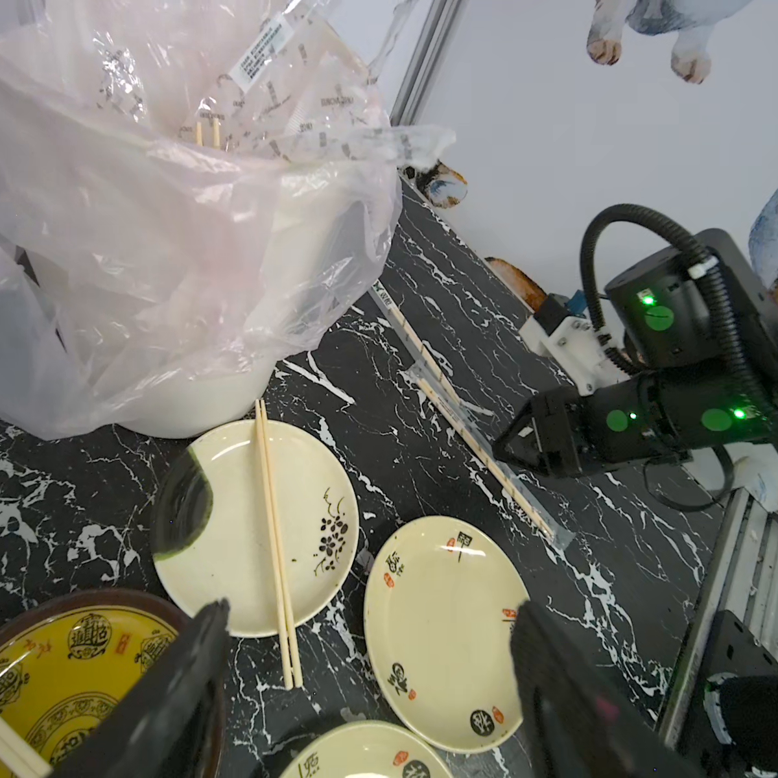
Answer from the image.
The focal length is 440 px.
The in-plane displacement between the gripper axis and the yellow plate at [58, 666] amounts to 0.181 metres left and 0.161 metres down.
The approach-axis offset between the TCP and the yellow plate at [58, 666] is 0.091 metres.
The left-right offset of the cream plate at [447, 592] with respect to the end effector is 0.059 metres right.
